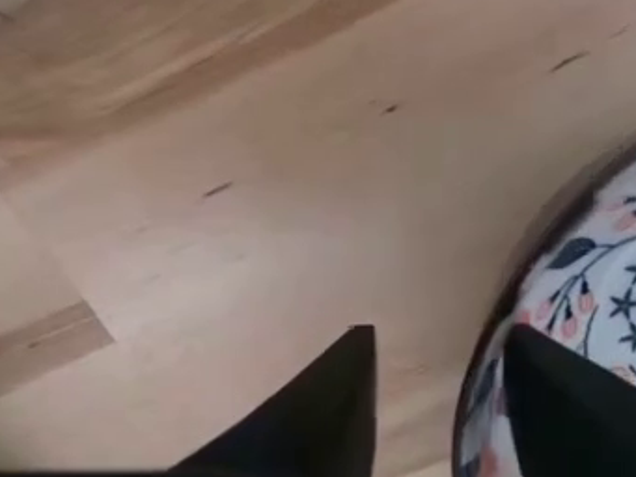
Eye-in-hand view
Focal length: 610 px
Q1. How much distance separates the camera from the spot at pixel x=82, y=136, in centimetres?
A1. About 12.3 centimetres from the camera.

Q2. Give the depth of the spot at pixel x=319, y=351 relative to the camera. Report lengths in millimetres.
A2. It's about 143 millimetres away.

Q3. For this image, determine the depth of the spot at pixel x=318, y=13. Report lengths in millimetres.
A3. Somewhere near 113 millimetres.

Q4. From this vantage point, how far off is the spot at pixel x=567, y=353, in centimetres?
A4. About 8.7 centimetres.

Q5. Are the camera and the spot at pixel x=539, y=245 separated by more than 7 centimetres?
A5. Yes.

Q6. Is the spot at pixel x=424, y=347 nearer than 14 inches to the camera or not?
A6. Yes.

